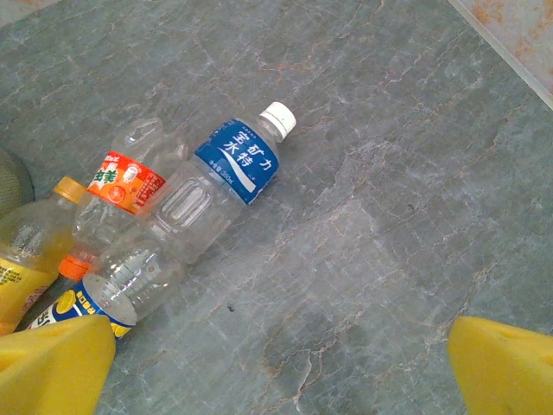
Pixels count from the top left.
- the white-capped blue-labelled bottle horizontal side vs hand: Left.
